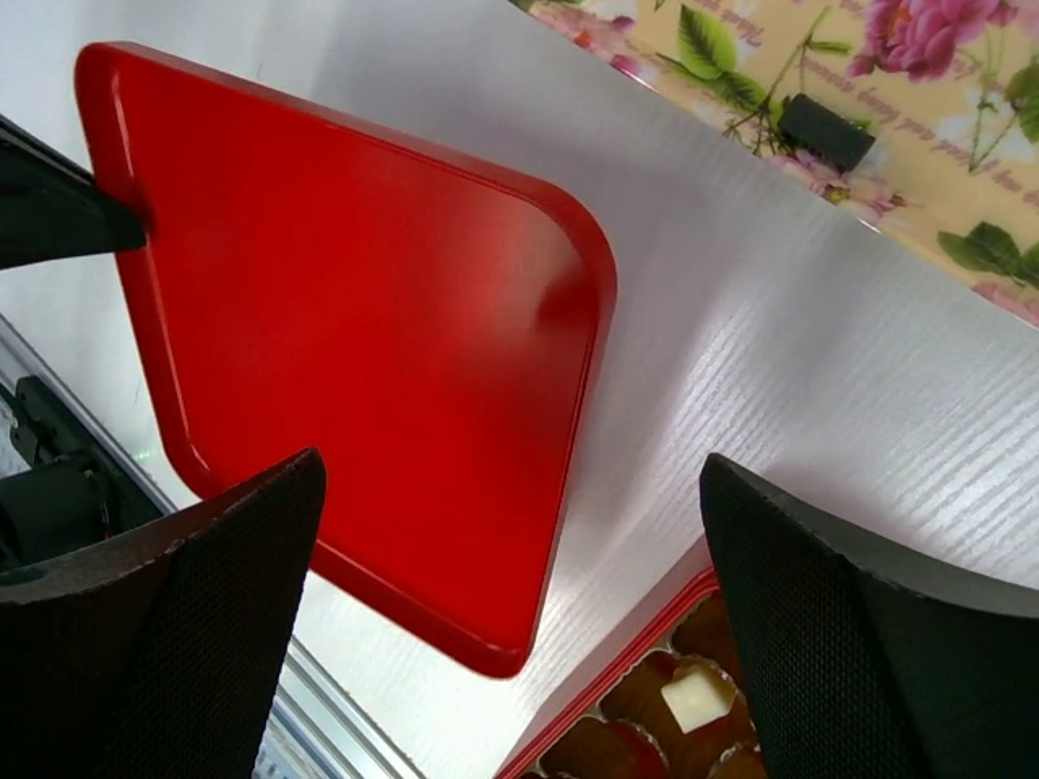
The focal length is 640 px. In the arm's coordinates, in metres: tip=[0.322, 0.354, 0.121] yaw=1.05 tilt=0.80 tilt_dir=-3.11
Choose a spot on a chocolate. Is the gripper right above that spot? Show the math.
Chocolate: pixel (593, 750)
Going straight down, the gripper lands at: (572, 428)
Error right in the image ≈ -0.002 m
Error up in the image ≈ -0.134 m
Image right, in the arm's axes = (cos(yaw), sin(yaw)) = (cos(1.05), sin(1.05)) = (0.498, 0.867)
Image up, in the arm's axes = (-sin(yaw), cos(yaw)) = (-0.867, 0.498)
Move = error right · image right + error up · image up = -0.002 · (0.498, 0.867) + (-0.134) · (-0.867, 0.498) = (0.115, -0.068) m
New position = tip + move = (0.322, 0.354) + (0.115, -0.068) = (0.437, 0.286) m
Length of the move = √(0.115² + (-0.068)²) = 0.134 m
Lined up (within 0.02 m)? 0.134 ≥ 0.02, so no
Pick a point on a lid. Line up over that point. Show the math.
Lid: pixel (380, 299)
Going straight down, the gripper lands at: (572, 428)
Error right in the image ≈ -0.062 m
Error up in the image ≈ 0.034 m
Image right, in the arm's axes = (cos(yaw), sin(yaw)) = (cos(1.05), sin(1.05)) = (0.498, 0.867)
Image up, in the arm's axes = (-sin(yaw), cos(yaw)) = (-0.867, 0.498)
Move = error right · image right + error up · image up = -0.062 · (0.498, 0.867) + 0.034 · (-0.867, 0.498) = (-0.060, -0.037) m
New position = tip + move = (0.322, 0.354) + (-0.060, -0.037) = (0.262, 0.317) m
Length of the move = √((-0.060)² + (-0.037)²) = 0.070 m
Lined up to begin with (within 0.02 m)? 0.070 ≥ 0.02, so no
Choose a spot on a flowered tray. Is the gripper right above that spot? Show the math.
Flowered tray: pixel (935, 77)
Going straight down, the gripper lands at: (572, 428)
Error right in the image ≈ 0.080 m
Error up in the image ≈ 0.097 m
Image right, in the arm's axes = (cos(yaw), sin(yaw)) = (cos(1.05), sin(1.05)) = (0.498, 0.867)
Image up, in the arm's axes = (-sin(yaw), cos(yaw)) = (-0.867, 0.498)
Move = error right · image right + error up · image up = 0.080 · (0.498, 0.867) + 0.097 · (-0.867, 0.498) = (-0.044, 0.118) m
New position = tip + move = (0.322, 0.354) + (-0.044, 0.118) = (0.278, 0.472) m
Length of the move = √((-0.044)² + 0.118²) = 0.126 m
Lined up (within 0.02 m)? 0.126 ≥ 0.02, so no
